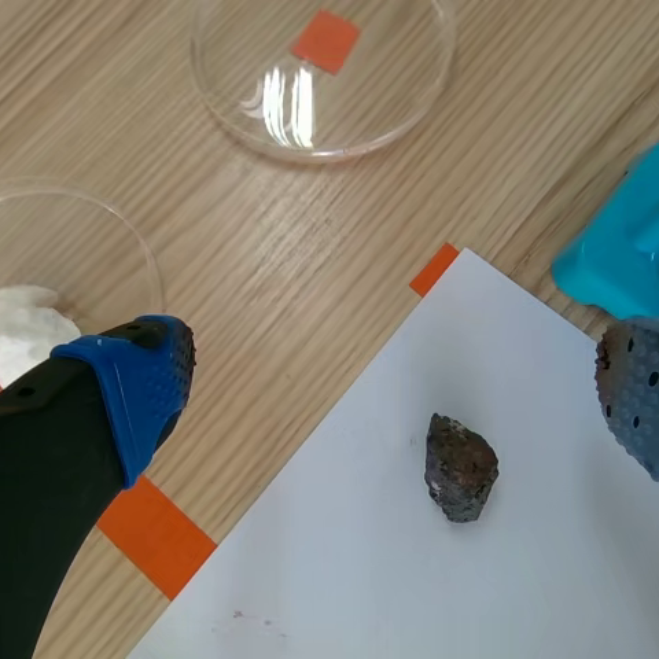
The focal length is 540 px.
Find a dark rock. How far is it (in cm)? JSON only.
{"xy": [460, 467], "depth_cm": 13.8}
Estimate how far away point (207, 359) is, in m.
0.170
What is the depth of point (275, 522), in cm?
15.7
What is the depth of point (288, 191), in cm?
18.1
